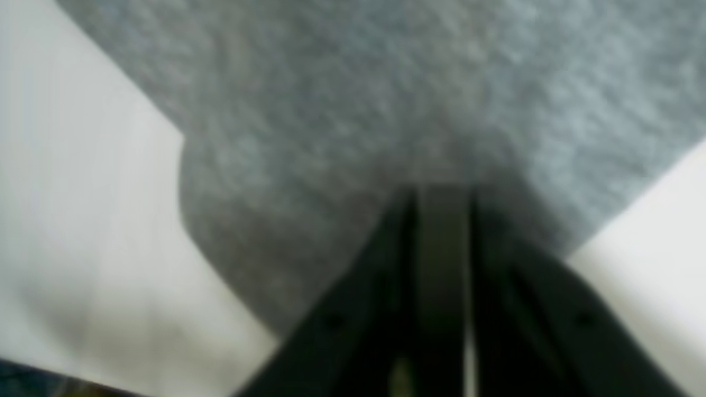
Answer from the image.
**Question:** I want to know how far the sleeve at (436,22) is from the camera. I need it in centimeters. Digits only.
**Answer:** 11.7

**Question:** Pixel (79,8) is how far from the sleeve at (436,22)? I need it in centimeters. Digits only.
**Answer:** 8.8

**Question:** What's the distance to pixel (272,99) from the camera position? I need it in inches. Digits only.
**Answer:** 5.0

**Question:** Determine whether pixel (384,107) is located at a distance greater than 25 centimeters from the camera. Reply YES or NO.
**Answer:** NO

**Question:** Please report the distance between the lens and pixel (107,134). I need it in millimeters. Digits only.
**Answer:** 162

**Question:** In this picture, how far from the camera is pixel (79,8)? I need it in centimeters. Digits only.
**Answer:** 15.8

